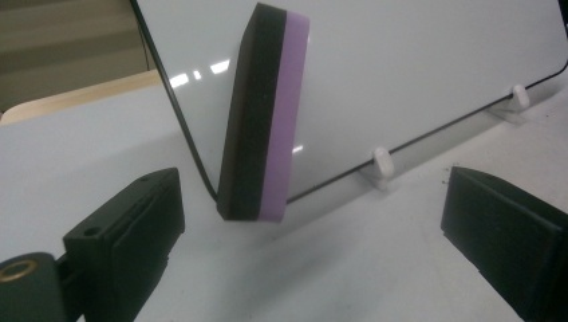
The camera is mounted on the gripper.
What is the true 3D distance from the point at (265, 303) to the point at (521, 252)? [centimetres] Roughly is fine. Roughly 14 centimetres.
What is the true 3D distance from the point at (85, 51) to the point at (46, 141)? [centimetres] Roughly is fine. Roughly 109 centimetres.
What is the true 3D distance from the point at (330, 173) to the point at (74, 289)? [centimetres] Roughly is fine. Roughly 17 centimetres.
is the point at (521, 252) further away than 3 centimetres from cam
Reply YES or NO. YES
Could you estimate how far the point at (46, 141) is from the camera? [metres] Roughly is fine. Roughly 0.29 metres.
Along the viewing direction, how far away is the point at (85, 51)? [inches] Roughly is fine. 45 inches, roughly.
